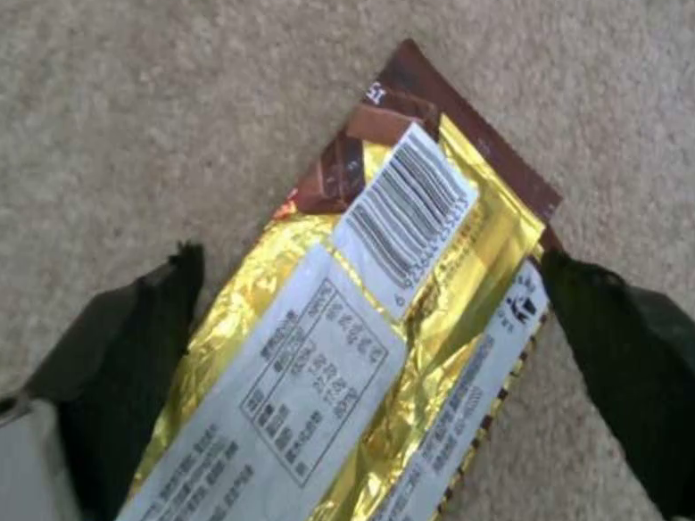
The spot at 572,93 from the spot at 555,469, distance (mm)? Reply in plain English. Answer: About 97 millimeters, straight-line.
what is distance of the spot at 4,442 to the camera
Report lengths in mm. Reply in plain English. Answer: It's 62 millimeters away.
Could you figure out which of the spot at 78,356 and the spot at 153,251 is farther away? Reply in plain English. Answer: The spot at 153,251 is further.
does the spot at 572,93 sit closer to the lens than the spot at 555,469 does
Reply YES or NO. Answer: NO
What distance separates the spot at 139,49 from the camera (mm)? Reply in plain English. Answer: 126 millimeters.
